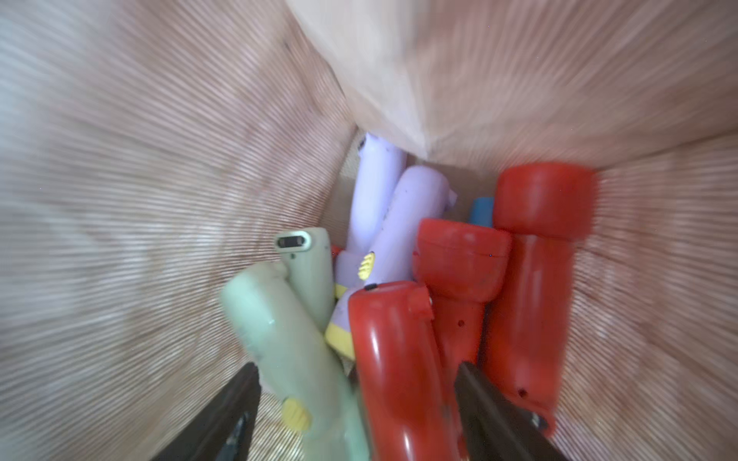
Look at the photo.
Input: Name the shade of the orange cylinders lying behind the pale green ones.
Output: There are no orange cylinders there; the ones behind the pale green ones are light purple.
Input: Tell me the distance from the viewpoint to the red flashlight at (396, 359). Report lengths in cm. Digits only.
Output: 10.2
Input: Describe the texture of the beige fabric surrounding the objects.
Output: Fine ribbed lines with folds
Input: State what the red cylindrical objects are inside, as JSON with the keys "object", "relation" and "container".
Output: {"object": "red cylindrical objects", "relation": "in", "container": "beige fabric bag or bin"}
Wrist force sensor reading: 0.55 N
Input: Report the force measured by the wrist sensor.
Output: The wrist sensor measures a force of 0.55 N.
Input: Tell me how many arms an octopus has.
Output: An octopus has eight arms.
